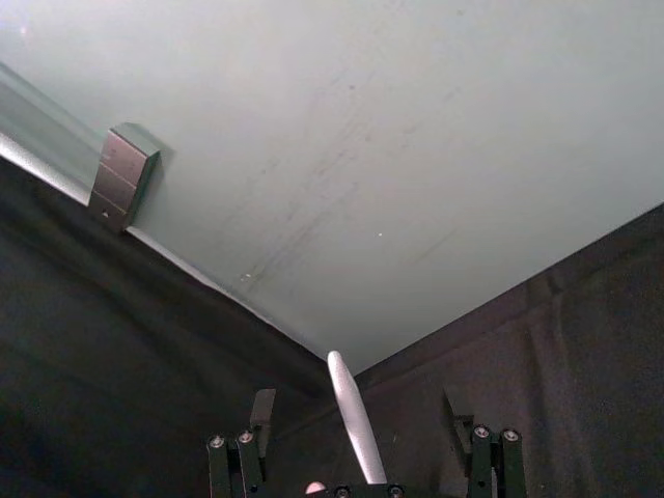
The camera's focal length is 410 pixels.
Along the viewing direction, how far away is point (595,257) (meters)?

~0.336 meters

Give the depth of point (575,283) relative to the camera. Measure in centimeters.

~33.7 centimeters

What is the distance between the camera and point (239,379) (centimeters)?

~100.5 centimeters

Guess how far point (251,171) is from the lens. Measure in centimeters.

~78.5 centimeters

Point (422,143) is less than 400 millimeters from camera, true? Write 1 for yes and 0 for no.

0

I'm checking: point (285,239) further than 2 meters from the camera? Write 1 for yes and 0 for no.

0

